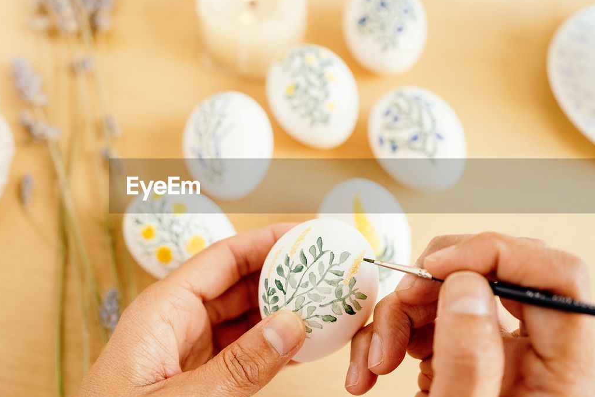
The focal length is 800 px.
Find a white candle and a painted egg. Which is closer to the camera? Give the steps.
White candle: pixel (250, 6), depth ≈ 42.3 cm
Painted egg: pixel (320, 283), depth ≈ 30.3 cm
Depths: 30.3 < 42.3
Closer: painted egg
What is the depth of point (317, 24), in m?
0.454
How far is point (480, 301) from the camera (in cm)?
26.0
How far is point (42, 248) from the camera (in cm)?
40.0
